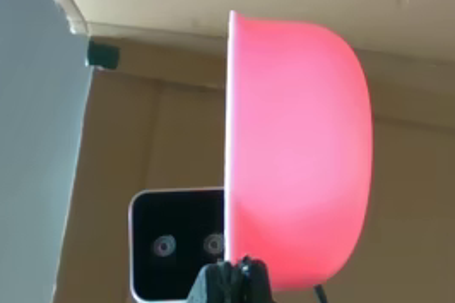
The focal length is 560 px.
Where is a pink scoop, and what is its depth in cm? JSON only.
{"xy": [298, 118], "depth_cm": 12.6}
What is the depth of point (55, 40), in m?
2.53
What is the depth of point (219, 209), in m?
0.20
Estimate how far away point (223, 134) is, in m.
0.95
